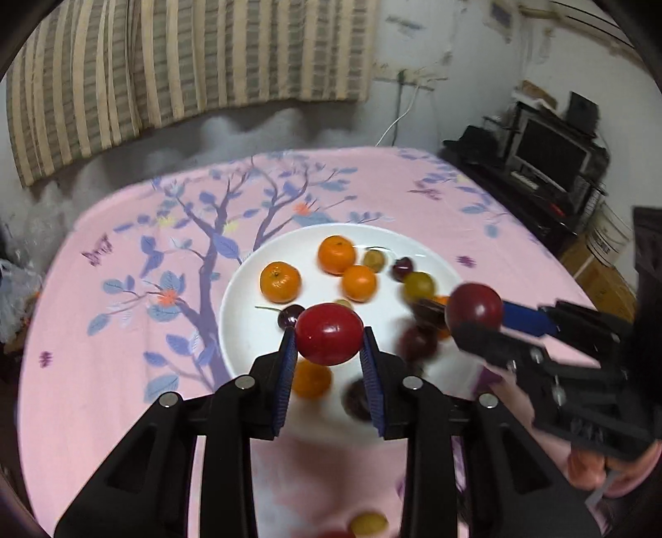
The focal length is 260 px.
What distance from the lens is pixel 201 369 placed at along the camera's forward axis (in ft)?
0.689

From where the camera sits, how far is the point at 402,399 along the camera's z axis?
7.1 cm

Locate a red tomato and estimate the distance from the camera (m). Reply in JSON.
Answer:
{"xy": [329, 339], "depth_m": 0.116}

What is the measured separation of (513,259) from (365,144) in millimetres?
887

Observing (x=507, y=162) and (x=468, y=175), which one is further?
(x=507, y=162)

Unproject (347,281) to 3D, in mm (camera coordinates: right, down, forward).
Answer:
(20, 9, 256)

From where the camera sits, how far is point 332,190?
0.432 metres

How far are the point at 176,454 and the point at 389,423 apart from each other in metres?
0.061

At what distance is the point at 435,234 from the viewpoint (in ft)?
1.218

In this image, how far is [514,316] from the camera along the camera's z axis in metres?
0.132

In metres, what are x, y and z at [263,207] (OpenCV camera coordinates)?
(-0.099, -0.099, 0.374)

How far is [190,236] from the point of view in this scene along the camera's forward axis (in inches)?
12.78

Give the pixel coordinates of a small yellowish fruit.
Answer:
[368,523]

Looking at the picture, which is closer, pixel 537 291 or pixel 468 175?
pixel 537 291

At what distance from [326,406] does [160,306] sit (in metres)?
0.213

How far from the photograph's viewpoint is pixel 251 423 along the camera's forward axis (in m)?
0.063

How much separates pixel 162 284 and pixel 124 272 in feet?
0.258

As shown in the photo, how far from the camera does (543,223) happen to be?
0.720 m
